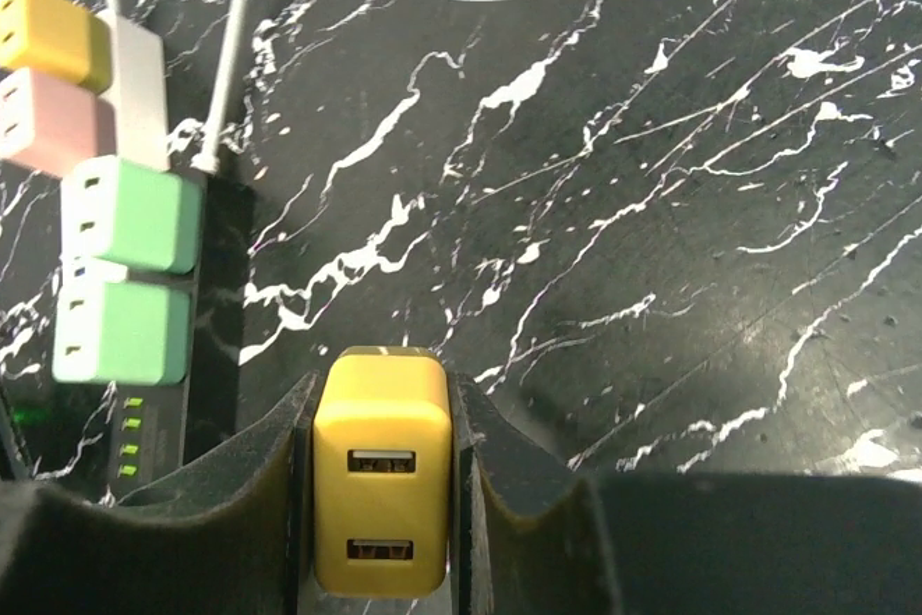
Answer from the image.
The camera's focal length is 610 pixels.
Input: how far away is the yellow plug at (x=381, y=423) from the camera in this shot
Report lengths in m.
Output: The yellow plug at (x=381, y=423) sits about 0.108 metres away.
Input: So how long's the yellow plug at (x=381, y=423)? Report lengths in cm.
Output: Somewhere around 5.1 centimetres.
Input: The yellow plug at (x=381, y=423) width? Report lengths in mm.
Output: Looks like 24 millimetres.
